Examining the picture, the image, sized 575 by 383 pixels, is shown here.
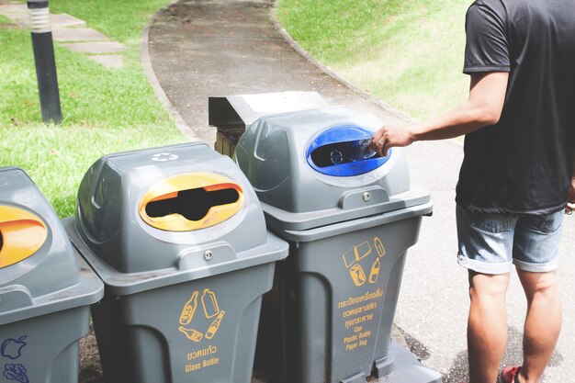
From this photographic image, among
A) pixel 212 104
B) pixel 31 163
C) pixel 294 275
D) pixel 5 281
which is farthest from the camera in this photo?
pixel 31 163

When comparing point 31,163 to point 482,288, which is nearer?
point 482,288

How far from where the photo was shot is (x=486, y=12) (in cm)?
227

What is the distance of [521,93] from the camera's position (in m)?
2.36

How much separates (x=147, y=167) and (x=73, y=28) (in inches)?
411

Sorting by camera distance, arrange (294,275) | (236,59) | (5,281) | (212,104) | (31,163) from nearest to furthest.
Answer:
(5,281), (294,275), (212,104), (31,163), (236,59)

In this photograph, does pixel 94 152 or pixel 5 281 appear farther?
pixel 94 152

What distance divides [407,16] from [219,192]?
32.9ft

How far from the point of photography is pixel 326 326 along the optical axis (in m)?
2.76

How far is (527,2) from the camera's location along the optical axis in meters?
2.28

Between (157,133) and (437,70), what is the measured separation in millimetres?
4760

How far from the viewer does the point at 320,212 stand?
257 cm

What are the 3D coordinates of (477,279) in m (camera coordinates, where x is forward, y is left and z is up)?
(2.65, -0.79, -0.37)

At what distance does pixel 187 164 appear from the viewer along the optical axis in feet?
7.84

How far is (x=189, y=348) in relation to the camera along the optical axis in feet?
7.89

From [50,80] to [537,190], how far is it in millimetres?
5246

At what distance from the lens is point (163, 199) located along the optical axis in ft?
8.30

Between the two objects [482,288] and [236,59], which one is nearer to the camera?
[482,288]

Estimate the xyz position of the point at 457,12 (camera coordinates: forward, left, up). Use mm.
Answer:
(11047, -2937, 3088)

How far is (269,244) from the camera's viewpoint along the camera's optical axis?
8.09 ft

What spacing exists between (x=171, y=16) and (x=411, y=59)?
6.46 m

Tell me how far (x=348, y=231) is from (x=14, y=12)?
1268 centimetres

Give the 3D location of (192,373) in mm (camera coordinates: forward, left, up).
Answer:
(2453, 364, -696)
